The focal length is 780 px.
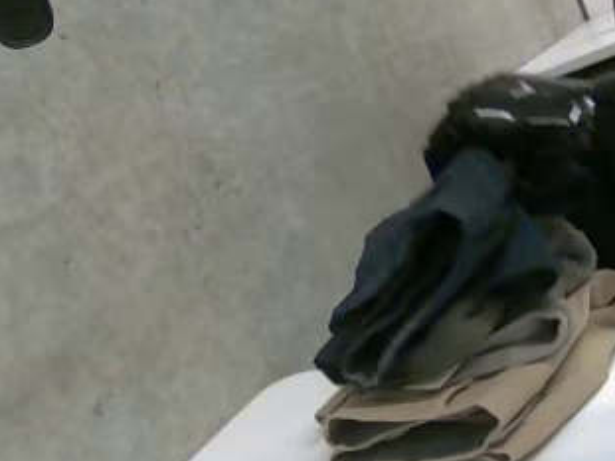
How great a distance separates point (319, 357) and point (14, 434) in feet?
0.93

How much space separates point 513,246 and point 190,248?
0.45 metres

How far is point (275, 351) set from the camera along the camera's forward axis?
0.99m

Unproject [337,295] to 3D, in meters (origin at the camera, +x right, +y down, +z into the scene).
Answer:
(0.043, 0.093, 1.120)

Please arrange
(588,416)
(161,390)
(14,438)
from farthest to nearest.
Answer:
(161,390) > (14,438) > (588,416)

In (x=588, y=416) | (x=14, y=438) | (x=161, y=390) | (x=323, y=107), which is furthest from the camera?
(x=323, y=107)

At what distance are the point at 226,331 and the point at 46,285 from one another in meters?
0.24

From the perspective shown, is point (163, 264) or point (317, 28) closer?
point (163, 264)

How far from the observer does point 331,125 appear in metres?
1.21

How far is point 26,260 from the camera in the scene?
2.436ft

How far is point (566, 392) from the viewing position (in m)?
0.57

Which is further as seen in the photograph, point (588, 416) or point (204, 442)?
point (204, 442)

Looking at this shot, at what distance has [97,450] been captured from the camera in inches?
29.77

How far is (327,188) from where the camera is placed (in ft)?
3.81

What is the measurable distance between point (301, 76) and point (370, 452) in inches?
27.31

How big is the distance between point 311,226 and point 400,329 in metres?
0.53

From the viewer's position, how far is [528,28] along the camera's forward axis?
2.10 meters

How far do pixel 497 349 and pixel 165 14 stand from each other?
0.63 m

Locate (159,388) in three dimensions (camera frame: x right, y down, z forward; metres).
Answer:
(-0.157, 0.167, 0.831)

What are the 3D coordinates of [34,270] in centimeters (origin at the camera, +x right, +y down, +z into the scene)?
(-26.1, 3.8, 74.8)

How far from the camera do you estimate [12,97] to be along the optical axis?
77.2cm

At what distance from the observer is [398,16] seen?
4.878 ft

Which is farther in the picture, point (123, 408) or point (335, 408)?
point (123, 408)
